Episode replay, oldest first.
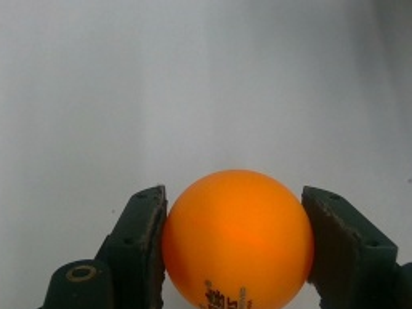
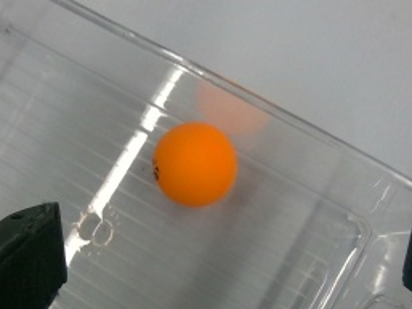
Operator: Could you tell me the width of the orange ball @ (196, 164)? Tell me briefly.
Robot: The physical width of the orange ball @ (196, 164) comes out to 40 mm.
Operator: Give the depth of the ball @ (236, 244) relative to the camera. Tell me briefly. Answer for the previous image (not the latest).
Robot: The camera sees the ball @ (236, 244) at a depth of 71 mm.
